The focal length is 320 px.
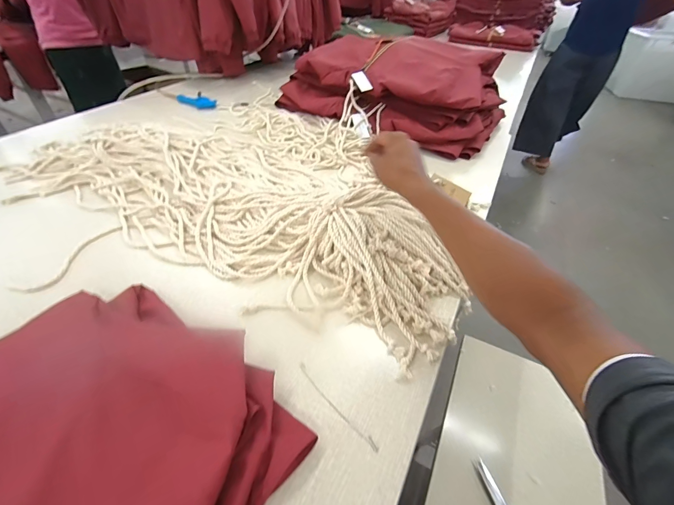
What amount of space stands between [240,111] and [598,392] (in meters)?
1.06

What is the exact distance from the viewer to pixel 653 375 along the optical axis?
0.688 feet

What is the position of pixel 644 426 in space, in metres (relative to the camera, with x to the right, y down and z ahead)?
(0.186, 0.105, 0.193)

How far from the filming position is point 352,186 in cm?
70.7

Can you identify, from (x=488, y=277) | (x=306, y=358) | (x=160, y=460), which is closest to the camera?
(x=160, y=460)

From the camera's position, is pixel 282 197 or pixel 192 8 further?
pixel 192 8

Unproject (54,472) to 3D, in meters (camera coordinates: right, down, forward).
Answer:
(-0.236, 0.184, 0.266)

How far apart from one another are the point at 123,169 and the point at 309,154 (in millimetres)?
423

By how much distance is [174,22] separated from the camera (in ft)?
3.48

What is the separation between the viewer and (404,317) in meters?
0.46

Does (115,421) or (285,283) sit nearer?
(115,421)

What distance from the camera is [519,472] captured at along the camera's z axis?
578 mm

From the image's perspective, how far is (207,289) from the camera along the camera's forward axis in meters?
0.49

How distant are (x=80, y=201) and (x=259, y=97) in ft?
2.23

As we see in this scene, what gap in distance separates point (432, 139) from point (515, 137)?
203.2 centimetres

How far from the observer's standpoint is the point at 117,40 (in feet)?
4.25

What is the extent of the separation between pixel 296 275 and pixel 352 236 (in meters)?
0.11

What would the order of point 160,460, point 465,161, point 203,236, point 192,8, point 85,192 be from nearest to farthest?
point 160,460
point 203,236
point 85,192
point 465,161
point 192,8

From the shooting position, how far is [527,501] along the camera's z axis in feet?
1.80

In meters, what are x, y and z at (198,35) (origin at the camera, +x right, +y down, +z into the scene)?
(-0.470, -0.736, 1.078)

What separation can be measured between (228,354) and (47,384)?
0.17 metres

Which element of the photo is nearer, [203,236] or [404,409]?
[404,409]

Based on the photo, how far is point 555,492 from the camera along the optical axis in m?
0.55
